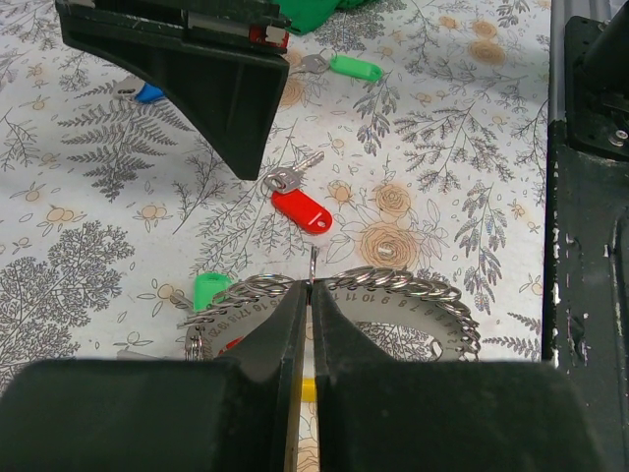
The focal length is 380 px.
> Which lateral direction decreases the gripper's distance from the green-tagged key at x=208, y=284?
left
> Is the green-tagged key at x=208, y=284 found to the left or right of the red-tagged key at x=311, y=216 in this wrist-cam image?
left
